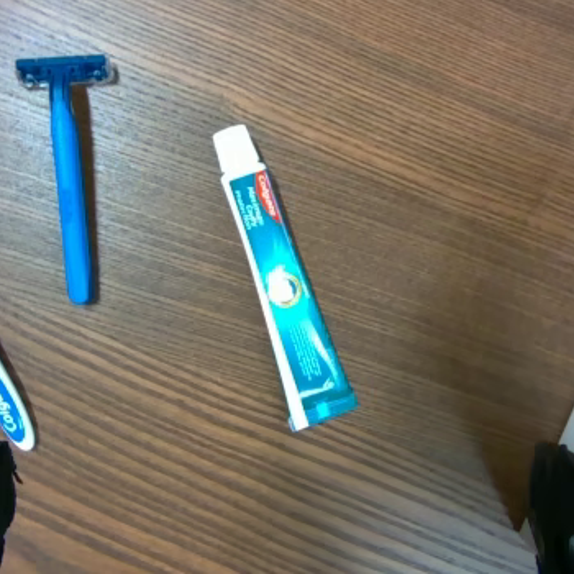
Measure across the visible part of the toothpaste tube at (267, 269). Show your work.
Actual size ≈ 14.2 cm
Edges: (214, 135), (326, 419)
Size in the image = sqrt((326 - 214)^2 + (419 - 135)^2) = 305 px
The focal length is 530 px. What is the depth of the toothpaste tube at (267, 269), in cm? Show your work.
Distance = focal length * actual size / size in the image = 530 * 14.2 / 305 = 24.7 cm
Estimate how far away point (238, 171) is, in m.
0.234
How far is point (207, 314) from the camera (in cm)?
25.7
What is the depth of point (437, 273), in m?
0.260
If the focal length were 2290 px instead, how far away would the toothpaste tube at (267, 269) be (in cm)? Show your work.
Distance = focal length * actual size / size in the image = 2290 * 14.2 / 305 = 106.6 cm
